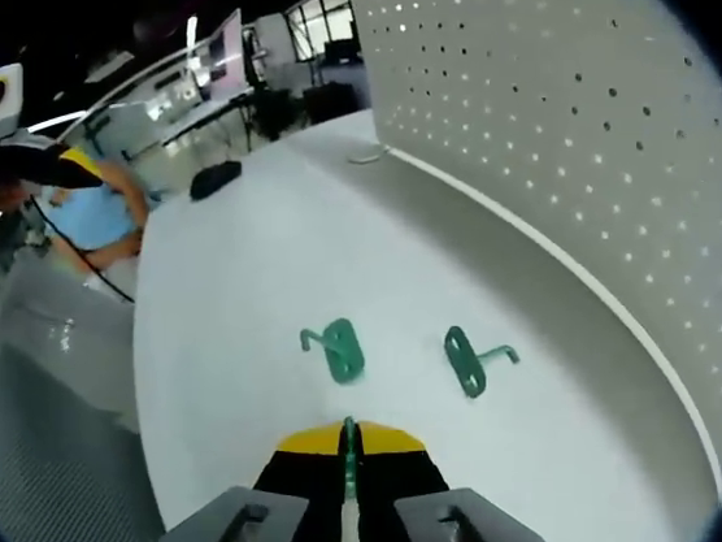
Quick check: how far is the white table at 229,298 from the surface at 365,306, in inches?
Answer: about 4.9 inches
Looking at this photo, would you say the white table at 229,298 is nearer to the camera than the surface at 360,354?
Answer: no
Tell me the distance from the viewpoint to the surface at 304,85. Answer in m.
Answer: about 3.997 meters
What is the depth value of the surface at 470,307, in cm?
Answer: about 18.4 centimeters
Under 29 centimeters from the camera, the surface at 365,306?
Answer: yes
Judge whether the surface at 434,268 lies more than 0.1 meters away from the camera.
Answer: yes
